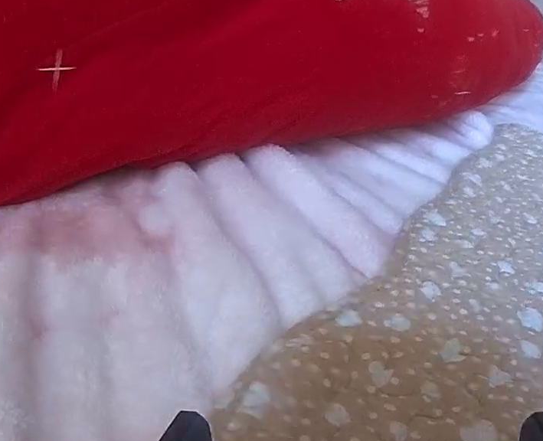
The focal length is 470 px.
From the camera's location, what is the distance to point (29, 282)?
0.724 ft

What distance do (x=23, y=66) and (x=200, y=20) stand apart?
3.85 inches

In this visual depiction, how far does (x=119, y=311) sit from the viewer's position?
214 mm

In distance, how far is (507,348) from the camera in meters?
0.21

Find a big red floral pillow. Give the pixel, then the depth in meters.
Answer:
[103,7], 0.213 meters

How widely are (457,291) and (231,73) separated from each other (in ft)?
0.59

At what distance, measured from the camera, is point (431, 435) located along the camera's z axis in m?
0.16

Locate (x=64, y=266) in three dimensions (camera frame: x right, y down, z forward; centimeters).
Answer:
(-11.2, 2.1, 23.6)

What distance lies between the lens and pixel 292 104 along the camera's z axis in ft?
1.01

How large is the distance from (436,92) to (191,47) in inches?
8.94

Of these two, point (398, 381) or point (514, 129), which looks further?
point (514, 129)

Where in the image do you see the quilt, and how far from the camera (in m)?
[410,390], 0.183 m

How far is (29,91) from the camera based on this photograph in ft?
0.73

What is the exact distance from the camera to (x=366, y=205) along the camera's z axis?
0.31 metres

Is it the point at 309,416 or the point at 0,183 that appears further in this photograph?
the point at 0,183

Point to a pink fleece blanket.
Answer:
(27, 298)

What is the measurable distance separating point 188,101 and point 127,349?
0.485ft

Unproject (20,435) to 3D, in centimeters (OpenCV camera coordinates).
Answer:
(-9.8, 7.4, 14.6)

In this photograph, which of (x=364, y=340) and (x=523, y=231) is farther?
(x=523, y=231)

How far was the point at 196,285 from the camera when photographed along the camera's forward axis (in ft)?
0.76
